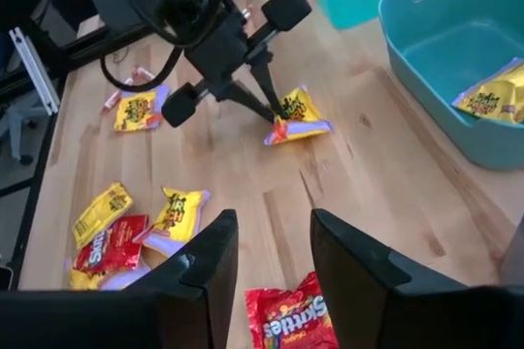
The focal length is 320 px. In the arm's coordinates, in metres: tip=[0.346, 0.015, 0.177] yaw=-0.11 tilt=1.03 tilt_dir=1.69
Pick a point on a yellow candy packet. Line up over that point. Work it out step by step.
Yellow candy packet: pixel (523, 86)
Going straight down, the gripper lands at: (346, 322)
Gap right in the picture ≈ 0.177 m
Gap up in the picture ≈ 0.163 m
Picture right, in the arm's axes = (cos(yaw), sin(yaw)) = (cos(-0.11), sin(-0.11)) = (0.994, -0.110)
Picture up, in the arm's axes = (-sin(yaw), cos(yaw)) = (0.110, 0.994)
Move = gap right * picture right + gap up * picture up = 0.177 * (0.994, -0.110) + 0.163 * (0.110, 0.994) = (0.194, 0.143) m
New position = tip + move = (0.346, 0.015) + (0.194, 0.143) = (0.540, 0.158) m
Length of the move = sqrt(0.194^2 + 0.143^2) = 0.241 m
Lined up to begin with (within 0.02 m)? 0.241 >= 0.02, so no
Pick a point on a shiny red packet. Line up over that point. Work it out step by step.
Shiny red packet: pixel (110, 255)
Going straight down, the gripper lands at: (346, 322)
Gap right in the picture ≈ -0.219 m
Gap up in the picture ≈ 0.069 m
Picture right, in the arm's axes = (cos(yaw), sin(yaw)) = (cos(-0.11), sin(-0.11)) = (0.994, -0.110)
Picture up, in the arm's axes = (-sin(yaw), cos(yaw)) = (0.110, 0.994)
Move = gap right * picture right + gap up * picture up = -0.219 * (0.994, -0.110) + 0.069 * (0.110, 0.994) = (-0.210, 0.093) m
New position = tip + move = (0.346, 0.015) + (-0.210, 0.093) = (0.136, 0.108) m
Length of the move = sqrt((-0.210)^2 + 0.093^2) = 0.230 m
Lined up to begin with (within 0.02 m)? 0.230 >= 0.02, so no
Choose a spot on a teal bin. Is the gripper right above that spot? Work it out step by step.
Teal bin: pixel (454, 38)
Going straight down, the gripper lands at: (346, 322)
Gap right in the picture ≈ 0.167 m
Gap up in the picture ≈ 0.276 m
Picture right, in the arm's axes = (cos(yaw), sin(yaw)) = (cos(-0.11), sin(-0.11)) = (0.994, -0.110)
Picture up, in the arm's axes = (-sin(yaw), cos(yaw)) = (0.110, 0.994)
Move = gap right * picture right + gap up * picture up = 0.167 * (0.994, -0.110) + 0.276 * (0.110, 0.994) = (0.196, 0.256) m
New position = tip + move = (0.346, 0.015) + (0.196, 0.256) = (0.542, 0.271) m
Length of the move = sqrt(0.196^2 + 0.256^2) = 0.322 m
Lined up (within 0.02 m)? 0.322 >= 0.02, so no
